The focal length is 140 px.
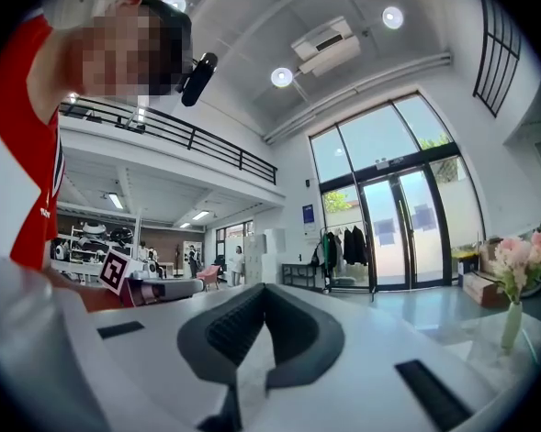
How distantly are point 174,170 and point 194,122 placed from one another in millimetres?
1651

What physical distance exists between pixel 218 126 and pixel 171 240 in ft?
17.866

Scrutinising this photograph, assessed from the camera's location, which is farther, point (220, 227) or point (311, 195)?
point (220, 227)

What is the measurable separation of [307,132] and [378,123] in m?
2.057

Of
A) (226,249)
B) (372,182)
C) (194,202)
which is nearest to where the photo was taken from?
(372,182)

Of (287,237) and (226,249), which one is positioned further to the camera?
(226,249)

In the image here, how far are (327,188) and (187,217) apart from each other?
4.810m

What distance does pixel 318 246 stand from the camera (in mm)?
2960

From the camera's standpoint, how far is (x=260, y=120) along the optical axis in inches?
168.29

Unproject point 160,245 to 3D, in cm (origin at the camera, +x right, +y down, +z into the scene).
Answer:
(-505.6, 136.9, 528.7)

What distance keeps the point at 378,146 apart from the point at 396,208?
1.581m

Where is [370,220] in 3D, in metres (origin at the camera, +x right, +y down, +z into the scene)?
(2.201, 0.105, 2.677)

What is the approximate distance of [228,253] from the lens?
583.3 cm

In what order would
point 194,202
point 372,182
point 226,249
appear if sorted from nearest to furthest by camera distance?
point 372,182 → point 194,202 → point 226,249

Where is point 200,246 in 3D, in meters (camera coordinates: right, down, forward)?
(-3.478, 1.524, 6.388)

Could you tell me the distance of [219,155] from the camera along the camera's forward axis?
3091 mm

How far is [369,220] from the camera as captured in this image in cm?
267.8

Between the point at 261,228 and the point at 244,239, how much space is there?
2.124 ft

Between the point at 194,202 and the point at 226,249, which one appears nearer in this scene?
the point at 194,202

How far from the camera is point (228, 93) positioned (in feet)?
11.160

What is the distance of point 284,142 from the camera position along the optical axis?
14.395ft

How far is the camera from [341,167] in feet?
10.789

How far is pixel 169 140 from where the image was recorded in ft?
7.208
